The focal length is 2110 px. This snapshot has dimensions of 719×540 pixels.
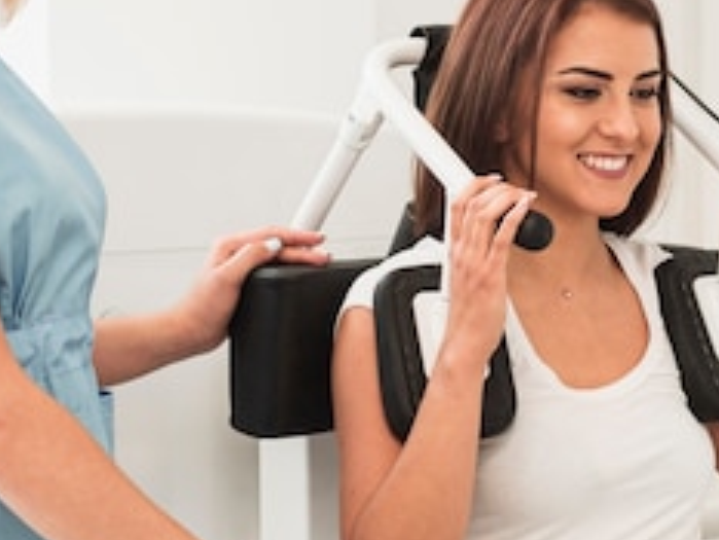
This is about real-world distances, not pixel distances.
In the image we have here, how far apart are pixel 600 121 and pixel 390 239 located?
0.32 m

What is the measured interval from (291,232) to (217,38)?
2.47ft

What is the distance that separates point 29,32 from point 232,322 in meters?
0.81

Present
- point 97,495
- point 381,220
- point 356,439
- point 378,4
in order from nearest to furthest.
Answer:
1. point 97,495
2. point 356,439
3. point 381,220
4. point 378,4

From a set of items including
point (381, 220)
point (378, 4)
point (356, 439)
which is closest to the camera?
point (356, 439)

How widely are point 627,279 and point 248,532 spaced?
0.40 m

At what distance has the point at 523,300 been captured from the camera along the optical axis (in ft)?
5.65

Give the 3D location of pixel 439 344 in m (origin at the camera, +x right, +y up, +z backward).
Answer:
(0.06, -0.06, -1.61)

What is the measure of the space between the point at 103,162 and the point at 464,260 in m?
0.39

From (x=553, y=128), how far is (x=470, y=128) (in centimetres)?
7

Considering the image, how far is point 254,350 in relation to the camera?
1701 mm

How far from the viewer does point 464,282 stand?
1522mm

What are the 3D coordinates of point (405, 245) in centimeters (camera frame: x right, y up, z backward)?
(4, 2, -178)

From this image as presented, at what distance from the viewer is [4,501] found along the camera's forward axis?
139 cm

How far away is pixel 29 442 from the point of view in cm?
135

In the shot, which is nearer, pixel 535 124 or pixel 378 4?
pixel 535 124

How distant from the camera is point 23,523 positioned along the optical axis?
146 cm

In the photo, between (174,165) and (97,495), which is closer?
(97,495)

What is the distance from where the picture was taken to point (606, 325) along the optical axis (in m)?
1.75

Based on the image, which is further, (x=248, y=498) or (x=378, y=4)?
(x=378, y=4)

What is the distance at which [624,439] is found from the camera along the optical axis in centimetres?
166

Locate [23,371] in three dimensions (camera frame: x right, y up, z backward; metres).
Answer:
(-0.22, -0.07, -1.39)

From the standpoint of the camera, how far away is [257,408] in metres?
1.70
